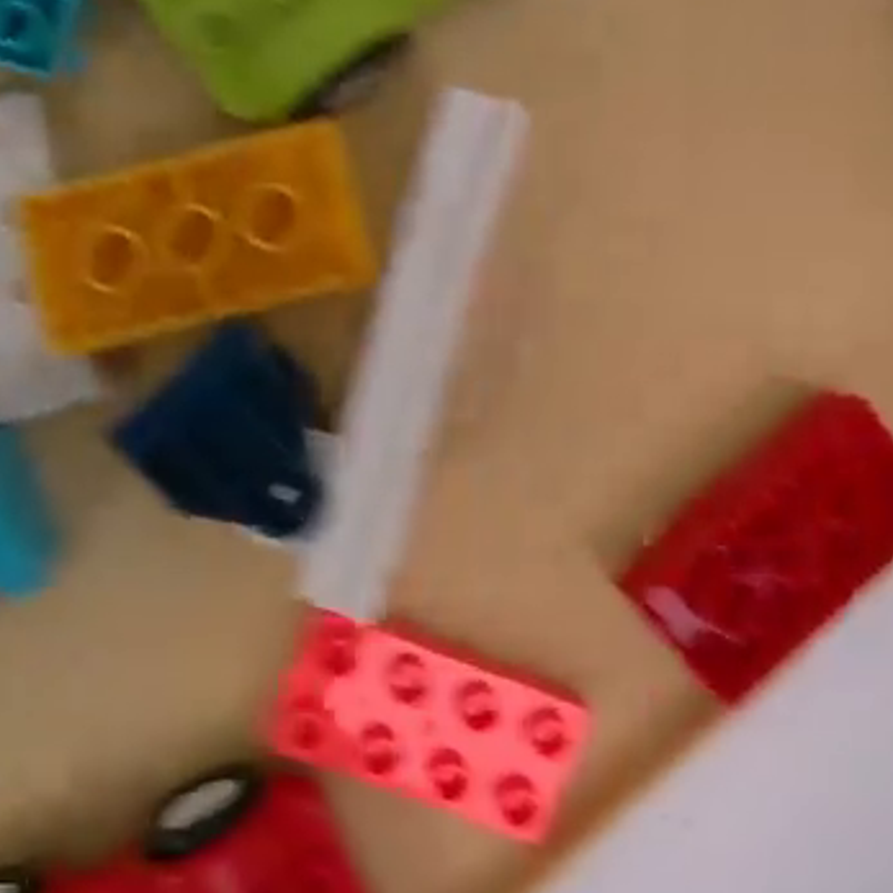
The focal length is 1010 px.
What forward distance along the approach axis separates the fingertips from the orange block seen at (x=202, y=238)?
A. 11.6 cm
B. 25.2 cm
C. 17.1 cm
Answer: A. 11.6 cm
Estimate the sideways and vertical offset of the orange block seen at (x=202, y=238) from the gripper's line of sight.
A. 5.1 cm to the right, then 0.6 cm up
B. 5.1 cm to the left, then 0.6 cm up
Answer: B. 5.1 cm to the left, then 0.6 cm up
State the distance between the gripper fingertips and the slim white bar seen at (x=415, y=353).
A. 4.8 cm
B. 2.4 cm
C. 1.2 cm
D. 9.5 cm
Answer: D. 9.5 cm
